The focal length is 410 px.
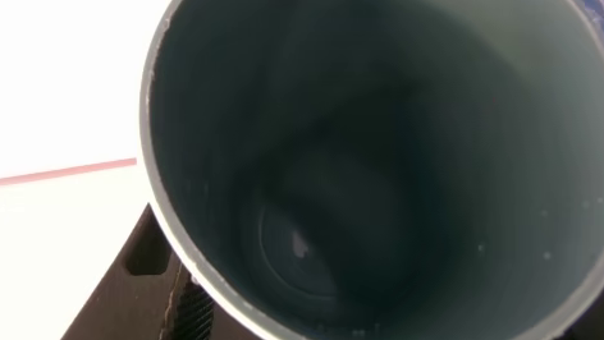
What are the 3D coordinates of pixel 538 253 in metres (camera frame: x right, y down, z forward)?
(0.041, 0.015, 0.072)

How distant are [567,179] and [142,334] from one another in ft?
0.259

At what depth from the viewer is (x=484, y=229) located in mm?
97

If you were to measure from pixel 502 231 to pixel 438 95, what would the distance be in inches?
1.43

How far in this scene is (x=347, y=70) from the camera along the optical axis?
0.109 metres

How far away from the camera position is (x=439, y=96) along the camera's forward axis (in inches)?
4.05

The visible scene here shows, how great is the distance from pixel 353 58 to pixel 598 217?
64 millimetres

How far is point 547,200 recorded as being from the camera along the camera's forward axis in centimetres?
7.7

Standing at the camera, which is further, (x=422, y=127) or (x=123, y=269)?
(x=422, y=127)

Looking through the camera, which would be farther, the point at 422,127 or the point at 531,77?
the point at 422,127

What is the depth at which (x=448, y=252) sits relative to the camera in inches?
4.38

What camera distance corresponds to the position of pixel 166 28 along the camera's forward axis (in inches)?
2.45

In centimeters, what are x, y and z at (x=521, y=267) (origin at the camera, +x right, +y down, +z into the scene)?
(3.9, 1.8, 7.4)

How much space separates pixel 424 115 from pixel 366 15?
0.033 metres

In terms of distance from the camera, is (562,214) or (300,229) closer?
(562,214)

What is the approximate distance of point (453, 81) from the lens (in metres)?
0.097

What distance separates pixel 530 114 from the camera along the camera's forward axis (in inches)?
3.21
